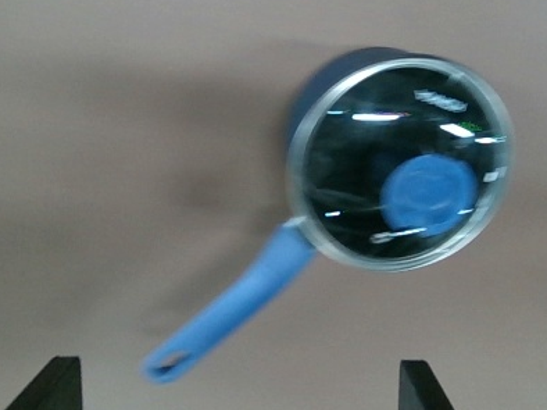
(1) Rotate this picture by 180°. Which side is the handle at (231,313) on relative to the lid at (357,160), left or right?
Solution: Right.
(2) Which appears later when sweeping across the photo from left to right, the lid at (357,160) or the handle at (231,313)?
Solution: The lid.
(3) If the robot must leave behind whichever item appears nearer the bottom of the photo, which of the handle at (231,313) or the lid at (357,160) does it take?
Solution: The lid.
(4) If the photo is cropped starting at the upper edge, would the lid at (357,160) be removed before the handle at (231,313)?
Solution: Yes.
